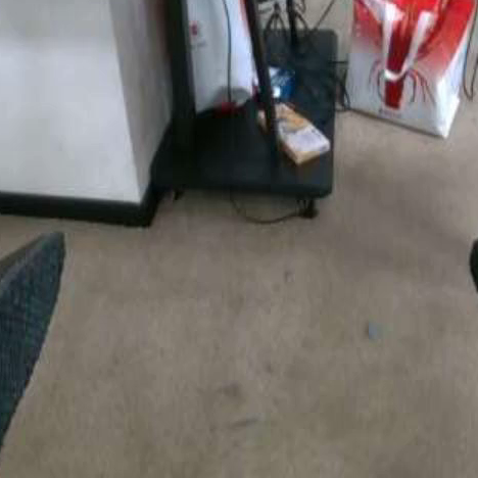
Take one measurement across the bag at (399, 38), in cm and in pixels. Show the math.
Physical size ≈ 27.3 cm
Edge pixels: (352, 30), (466, 51)
Size in pixels = √((466 − 352)² + (51 − 30)²) = 116 px
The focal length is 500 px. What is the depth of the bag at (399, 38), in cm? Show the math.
Distance = focal length × physical size / size in pixels = 500 × 27.3 / 116 = 117.7 cm
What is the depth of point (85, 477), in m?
0.751
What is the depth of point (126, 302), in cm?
97.3
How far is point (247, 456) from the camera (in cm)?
75.6
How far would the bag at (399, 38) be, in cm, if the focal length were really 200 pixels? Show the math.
Distance = focal length × physical size / size in pixels = 200 × 27.3 / 116 = 47.1 cm
